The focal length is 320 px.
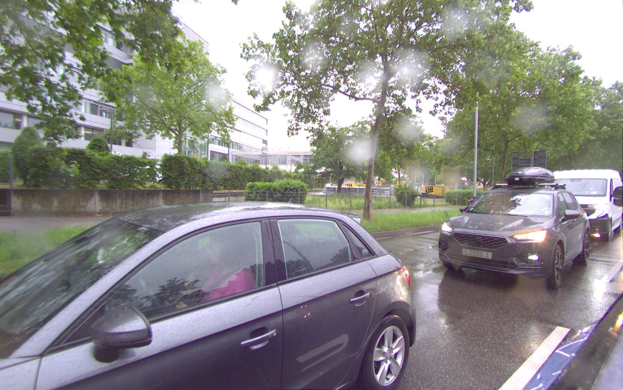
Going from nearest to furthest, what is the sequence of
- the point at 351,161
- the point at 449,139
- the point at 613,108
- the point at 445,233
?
the point at 445,233
the point at 449,139
the point at 351,161
the point at 613,108

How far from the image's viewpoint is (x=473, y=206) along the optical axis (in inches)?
267

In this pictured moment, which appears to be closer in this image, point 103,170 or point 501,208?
point 501,208

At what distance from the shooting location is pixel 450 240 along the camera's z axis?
5796mm

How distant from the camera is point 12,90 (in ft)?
21.8

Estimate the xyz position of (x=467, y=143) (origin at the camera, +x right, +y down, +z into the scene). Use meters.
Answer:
(13.62, -3.90, 27.48)

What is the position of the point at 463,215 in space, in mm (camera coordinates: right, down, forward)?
(3006, 447, 6206)

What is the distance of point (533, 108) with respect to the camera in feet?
69.8

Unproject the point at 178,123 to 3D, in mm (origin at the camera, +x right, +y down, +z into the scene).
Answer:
(-12118, -6085, 30257)

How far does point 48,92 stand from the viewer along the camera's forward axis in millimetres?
7487

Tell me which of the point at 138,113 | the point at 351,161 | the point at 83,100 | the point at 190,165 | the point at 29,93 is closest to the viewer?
the point at 29,93

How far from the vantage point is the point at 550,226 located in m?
5.21

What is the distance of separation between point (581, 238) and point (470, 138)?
734 inches

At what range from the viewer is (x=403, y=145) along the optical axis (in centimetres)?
1687

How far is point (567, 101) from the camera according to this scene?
1896 cm

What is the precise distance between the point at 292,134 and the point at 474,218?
9.74 meters

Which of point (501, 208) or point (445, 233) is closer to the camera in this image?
point (445, 233)

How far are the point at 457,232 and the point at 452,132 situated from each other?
21558mm

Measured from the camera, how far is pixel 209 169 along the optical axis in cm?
2054

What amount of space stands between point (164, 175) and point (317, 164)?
60.0 ft

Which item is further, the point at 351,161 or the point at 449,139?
the point at 351,161

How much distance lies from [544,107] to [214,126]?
28.5 m

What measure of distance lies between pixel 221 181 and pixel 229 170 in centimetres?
136
